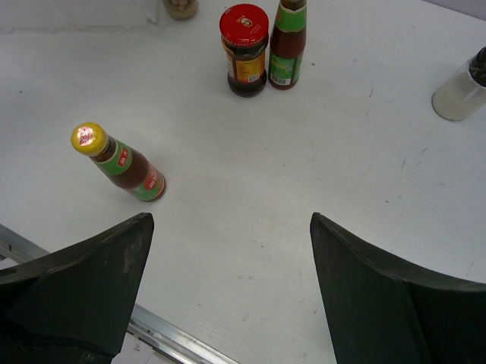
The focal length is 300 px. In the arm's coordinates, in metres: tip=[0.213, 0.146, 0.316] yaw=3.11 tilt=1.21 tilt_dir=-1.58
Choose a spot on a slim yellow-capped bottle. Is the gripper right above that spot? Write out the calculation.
Slim yellow-capped bottle: pixel (121, 163)
Where the gripper would land: (250, 262)
Error right in the picture ≈ -0.142 m
Error up in the picture ≈ 0.101 m
Picture right, in the arm's axes = (cos(yaw), sin(yaw)) = (cos(3.11), sin(3.11)) = (-1.000, 0.032)
Picture up, in the arm's axes = (-sin(yaw), cos(yaw)) = (-0.032, -1.000)
Move = error right × picture right + error up × picture up = -0.142 × (-1.000, 0.032) + 0.101 × (-0.032, -1.000) = (0.139, -0.106) m
New position = tip + move = (0.213, 0.146) + (0.139, -0.106) = (0.352, 0.040) m
Distance to move = √(0.139² + (-0.106)²) = 0.175 m
Lined up (within 0.02 m)? 0.175 ≥ 0.02, so no
